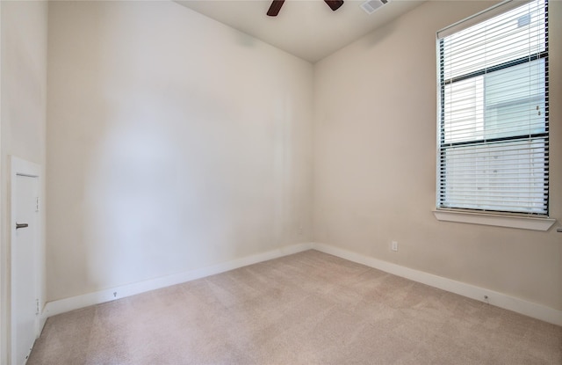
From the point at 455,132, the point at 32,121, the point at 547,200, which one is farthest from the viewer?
the point at 455,132

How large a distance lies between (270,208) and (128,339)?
2.25 m

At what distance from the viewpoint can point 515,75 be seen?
219cm

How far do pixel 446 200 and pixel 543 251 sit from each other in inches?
32.8

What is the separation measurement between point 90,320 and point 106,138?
1.65m

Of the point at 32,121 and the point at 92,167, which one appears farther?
the point at 92,167

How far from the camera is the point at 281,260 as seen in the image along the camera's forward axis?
11.6ft

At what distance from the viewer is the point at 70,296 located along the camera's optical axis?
218 cm

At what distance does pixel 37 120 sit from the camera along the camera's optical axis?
5.95ft

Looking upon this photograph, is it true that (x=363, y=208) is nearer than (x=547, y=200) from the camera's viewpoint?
No

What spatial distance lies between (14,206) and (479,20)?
405 centimetres

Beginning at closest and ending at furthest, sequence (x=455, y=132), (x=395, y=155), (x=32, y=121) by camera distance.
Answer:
1. (x=32, y=121)
2. (x=455, y=132)
3. (x=395, y=155)

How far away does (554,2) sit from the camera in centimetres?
198

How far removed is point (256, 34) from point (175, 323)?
3.60m

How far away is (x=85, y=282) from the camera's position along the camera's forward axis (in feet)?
7.38

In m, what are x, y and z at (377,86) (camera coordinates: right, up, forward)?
(1.32, 1.32, 3.25)

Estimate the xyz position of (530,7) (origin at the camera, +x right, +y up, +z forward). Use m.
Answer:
(2.24, 1.56, 2.11)

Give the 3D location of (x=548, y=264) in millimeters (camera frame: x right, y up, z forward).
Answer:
(2285, -698, 2018)

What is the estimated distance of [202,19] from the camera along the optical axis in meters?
2.96

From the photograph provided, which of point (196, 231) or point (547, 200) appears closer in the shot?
point (547, 200)

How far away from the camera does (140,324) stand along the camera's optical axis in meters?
1.95

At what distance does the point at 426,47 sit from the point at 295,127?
2009 millimetres

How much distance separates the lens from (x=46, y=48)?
209 cm
